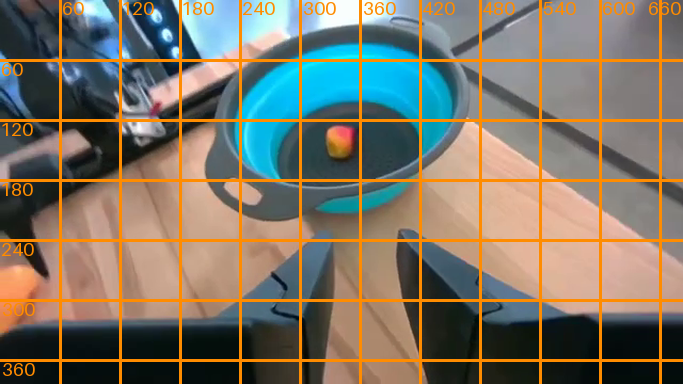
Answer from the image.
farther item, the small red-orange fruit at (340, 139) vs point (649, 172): point (649, 172)
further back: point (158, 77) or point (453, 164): point (158, 77)
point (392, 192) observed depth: 28.4cm
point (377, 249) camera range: 28.3cm
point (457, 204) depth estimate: 29.7cm
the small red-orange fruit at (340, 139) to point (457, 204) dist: 11.7cm
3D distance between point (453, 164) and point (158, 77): 162.5cm
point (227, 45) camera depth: 247.0cm
